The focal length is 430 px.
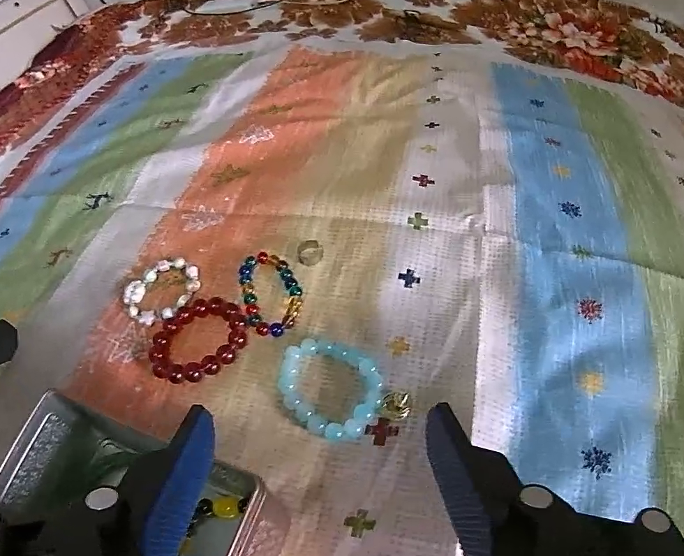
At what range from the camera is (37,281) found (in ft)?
1.087

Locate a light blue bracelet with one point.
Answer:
(328, 388)

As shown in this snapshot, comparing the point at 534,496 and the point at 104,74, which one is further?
the point at 104,74

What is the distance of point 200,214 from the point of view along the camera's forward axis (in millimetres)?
374

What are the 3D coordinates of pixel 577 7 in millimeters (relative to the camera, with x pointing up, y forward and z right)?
(575, 666, 493)

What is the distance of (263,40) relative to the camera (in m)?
0.667

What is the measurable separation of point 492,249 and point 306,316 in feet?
0.496

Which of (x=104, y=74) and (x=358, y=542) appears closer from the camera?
(x=358, y=542)

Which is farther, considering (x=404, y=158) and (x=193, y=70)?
(x=193, y=70)

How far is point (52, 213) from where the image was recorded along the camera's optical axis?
1.313ft

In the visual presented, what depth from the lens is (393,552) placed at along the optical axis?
0.185m

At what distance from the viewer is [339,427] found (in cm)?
23.9

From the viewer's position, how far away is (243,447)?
0.769 feet

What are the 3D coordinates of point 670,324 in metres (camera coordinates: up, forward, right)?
(-0.031, 0.269, 0.264)

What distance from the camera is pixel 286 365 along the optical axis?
265 mm

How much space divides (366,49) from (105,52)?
1.926 ft

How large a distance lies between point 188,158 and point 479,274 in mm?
323

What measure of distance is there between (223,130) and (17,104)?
59.5 cm
